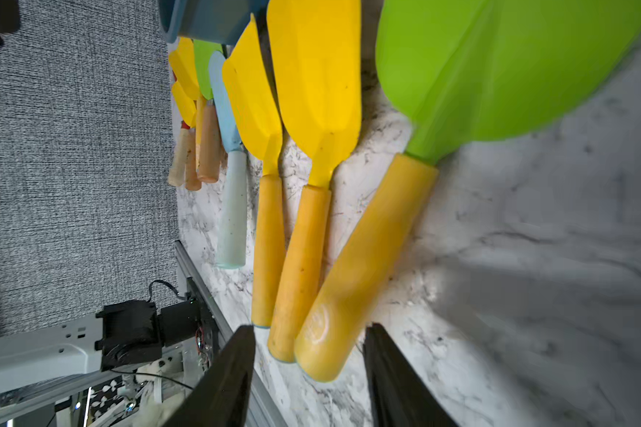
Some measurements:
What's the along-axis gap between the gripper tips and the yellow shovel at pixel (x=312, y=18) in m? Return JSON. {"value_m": 0.092}
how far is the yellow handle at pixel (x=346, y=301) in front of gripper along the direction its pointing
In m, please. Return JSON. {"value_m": 0.008}
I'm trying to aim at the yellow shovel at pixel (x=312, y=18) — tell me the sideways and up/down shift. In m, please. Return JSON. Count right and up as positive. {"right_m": 0.001, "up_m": 0.110}
